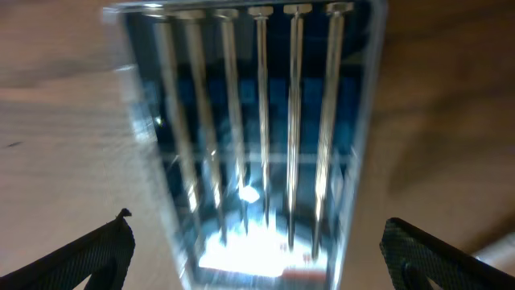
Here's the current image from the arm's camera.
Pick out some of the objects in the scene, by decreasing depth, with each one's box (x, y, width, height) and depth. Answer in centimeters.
- clear plastic case: [104, 1, 281, 288]; 9.1 cm
- metal drill bit: [312, 2, 40, 257]; 8.8 cm
- metal drill bit: [147, 9, 57, 238]; 7.9 cm
- metal drill bit: [174, 10, 53, 232]; 7.7 cm
- metal drill bit: [214, 9, 34, 224]; 7.5 cm
- metal drill bit: [248, 6, 25, 220]; 7.4 cm
- metal drill bit: [283, 4, 28, 246]; 7.3 cm

